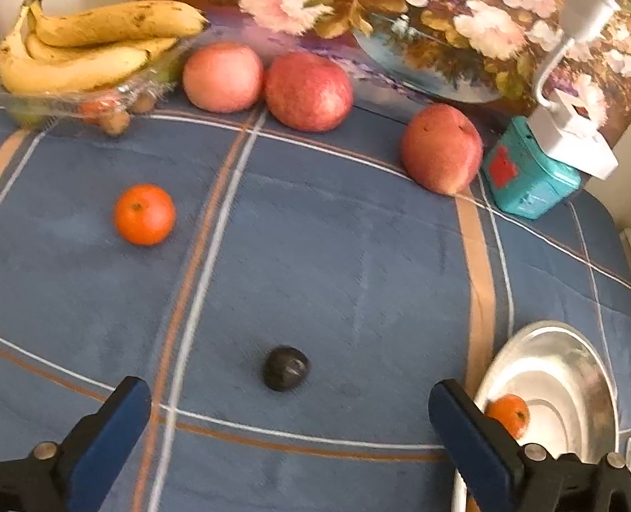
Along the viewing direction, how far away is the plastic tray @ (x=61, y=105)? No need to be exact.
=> approximately 19 cm
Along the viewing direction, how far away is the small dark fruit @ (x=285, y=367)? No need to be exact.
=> approximately 17 cm
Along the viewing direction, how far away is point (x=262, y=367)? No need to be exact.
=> approximately 18 cm
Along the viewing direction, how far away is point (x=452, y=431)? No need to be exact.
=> approximately 8 cm
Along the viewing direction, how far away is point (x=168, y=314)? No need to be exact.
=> approximately 18 cm
